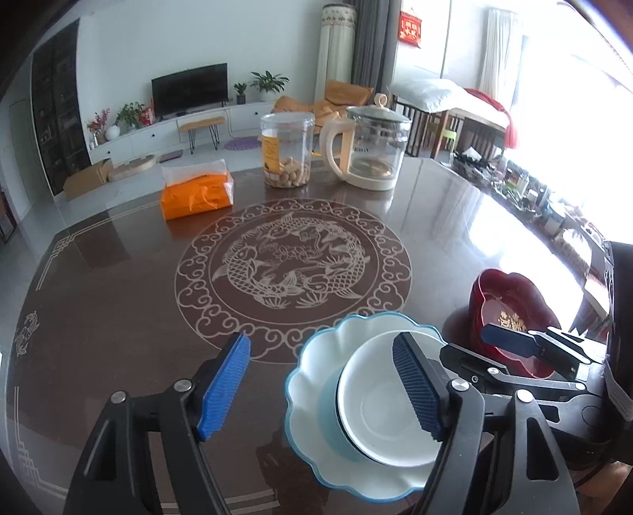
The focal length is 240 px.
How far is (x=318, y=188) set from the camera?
52.2cm

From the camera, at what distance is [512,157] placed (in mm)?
2054

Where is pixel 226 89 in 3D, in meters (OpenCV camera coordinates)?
(-1.042, -2.022, 1.989)

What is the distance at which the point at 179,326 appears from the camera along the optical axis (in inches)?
10.39

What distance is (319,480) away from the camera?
0.422ft

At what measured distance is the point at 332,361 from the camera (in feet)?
0.763

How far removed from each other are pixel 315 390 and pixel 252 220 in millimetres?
317

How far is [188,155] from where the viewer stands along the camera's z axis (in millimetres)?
2026

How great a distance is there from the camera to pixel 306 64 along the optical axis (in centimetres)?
207.7

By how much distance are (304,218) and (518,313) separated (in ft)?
1.319

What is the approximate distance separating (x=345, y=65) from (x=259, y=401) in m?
3.017

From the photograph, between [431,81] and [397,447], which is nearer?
[397,447]

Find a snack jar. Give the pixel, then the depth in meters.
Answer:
[288, 149], 0.452 meters

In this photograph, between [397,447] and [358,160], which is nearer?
[397,447]

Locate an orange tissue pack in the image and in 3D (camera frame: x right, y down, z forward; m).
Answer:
(197,195), at (-0.236, -0.147, 0.408)

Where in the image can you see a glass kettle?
(374,149)

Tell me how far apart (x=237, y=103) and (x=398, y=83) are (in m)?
1.739

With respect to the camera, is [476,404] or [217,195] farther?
[217,195]

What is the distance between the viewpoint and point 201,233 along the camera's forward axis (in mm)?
390

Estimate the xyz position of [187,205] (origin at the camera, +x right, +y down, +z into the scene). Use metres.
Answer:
(-0.255, -0.128, 0.406)
